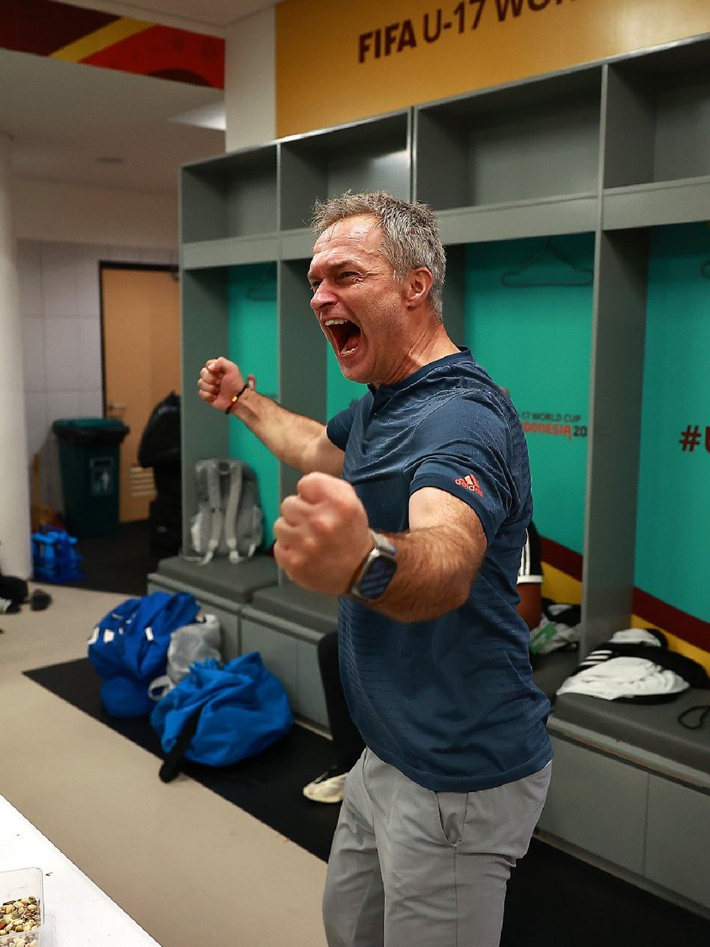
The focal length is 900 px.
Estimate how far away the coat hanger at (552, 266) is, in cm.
341.6
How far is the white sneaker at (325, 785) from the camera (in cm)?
322.9
